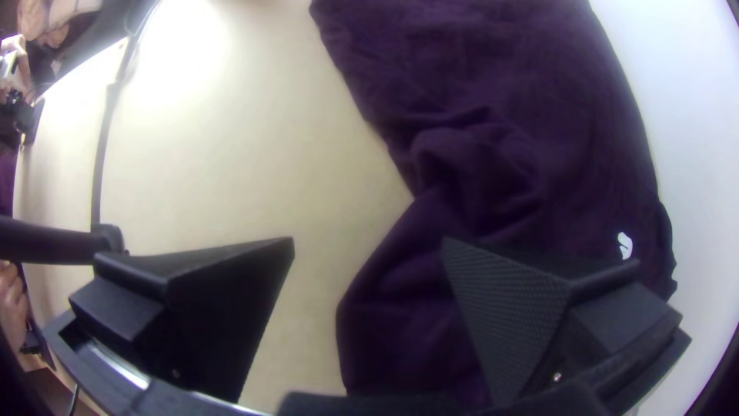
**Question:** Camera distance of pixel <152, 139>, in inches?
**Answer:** 6.6 in

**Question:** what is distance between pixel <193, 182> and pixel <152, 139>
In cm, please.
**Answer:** 6.6 cm

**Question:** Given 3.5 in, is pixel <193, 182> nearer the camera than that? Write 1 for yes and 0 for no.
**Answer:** 0

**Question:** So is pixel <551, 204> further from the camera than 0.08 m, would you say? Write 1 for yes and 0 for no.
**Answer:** 1

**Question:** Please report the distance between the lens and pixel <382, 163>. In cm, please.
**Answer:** 18.7 cm

